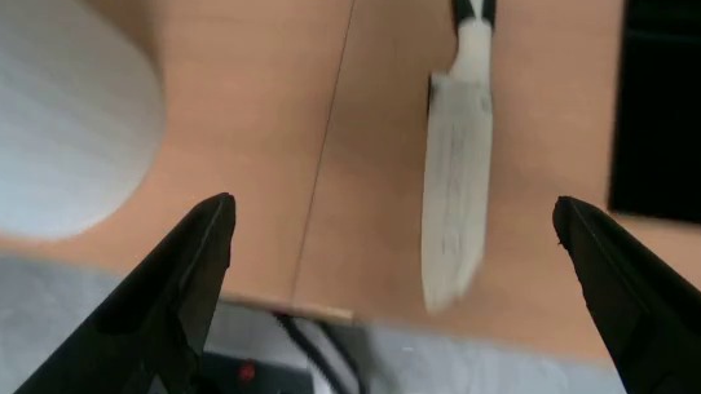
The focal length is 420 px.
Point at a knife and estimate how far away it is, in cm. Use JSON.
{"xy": [458, 180], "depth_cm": 30.7}
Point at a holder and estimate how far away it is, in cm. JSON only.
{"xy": [44, 128], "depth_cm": 23.5}
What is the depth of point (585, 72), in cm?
32.2
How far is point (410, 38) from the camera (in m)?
0.340
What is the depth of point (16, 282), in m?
1.219
